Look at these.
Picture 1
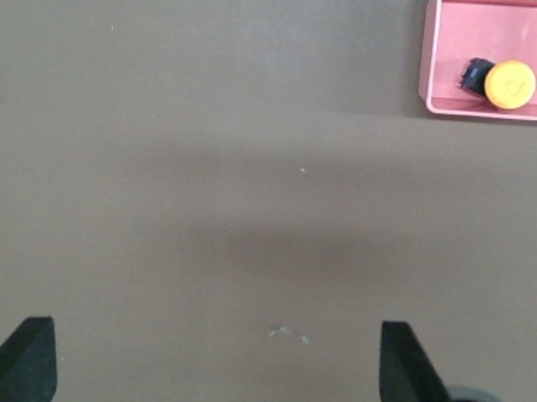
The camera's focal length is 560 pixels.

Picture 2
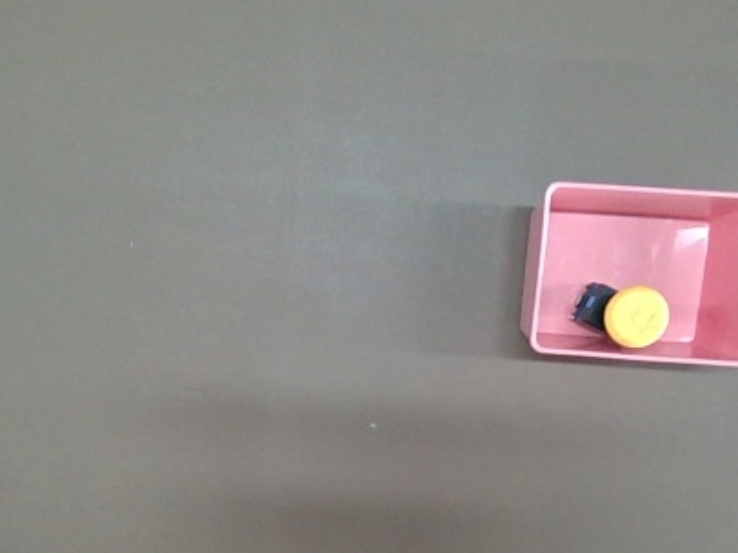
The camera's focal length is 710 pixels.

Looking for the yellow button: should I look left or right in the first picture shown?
Right
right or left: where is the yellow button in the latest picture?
Right
